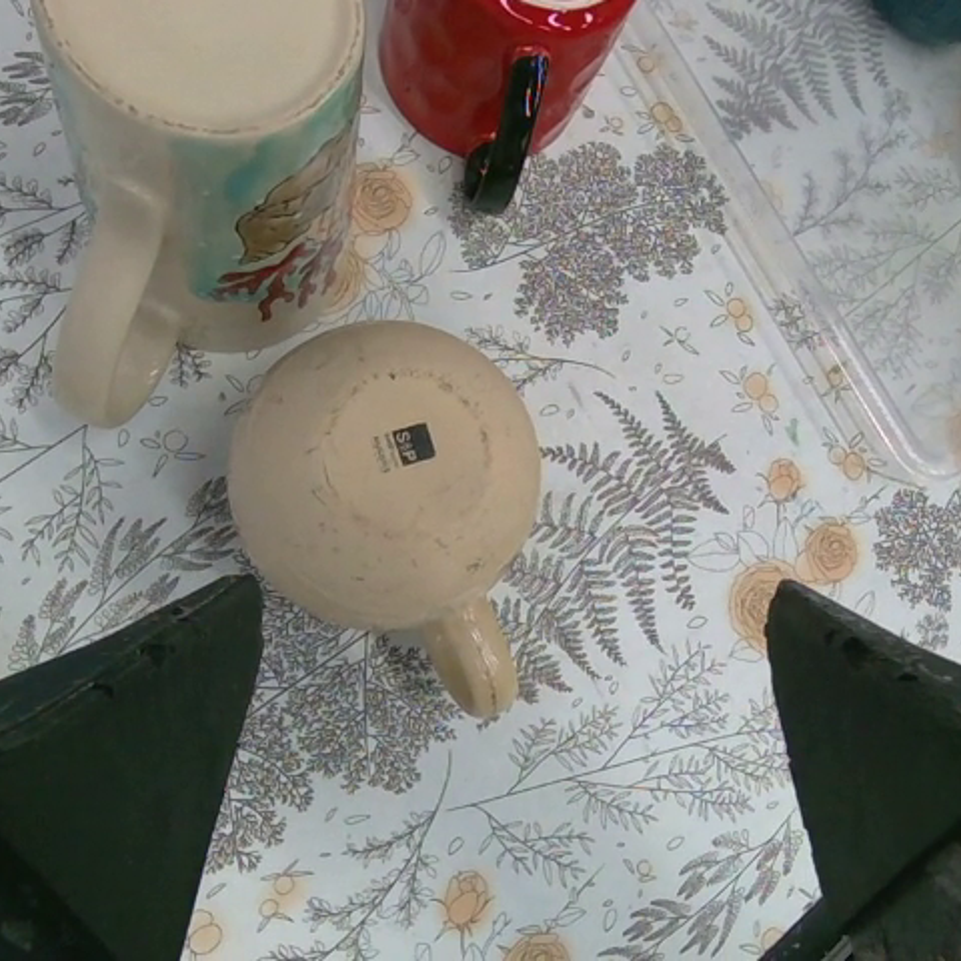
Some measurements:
* **the patterned mug @ [207, 89] left/right of gripper:** left
* **gripper lateral delta to the beige mug @ [383, 461]:** left: 3.7 cm
* **side shift to align with the red mug @ [489, 61]:** left: 0.9 cm
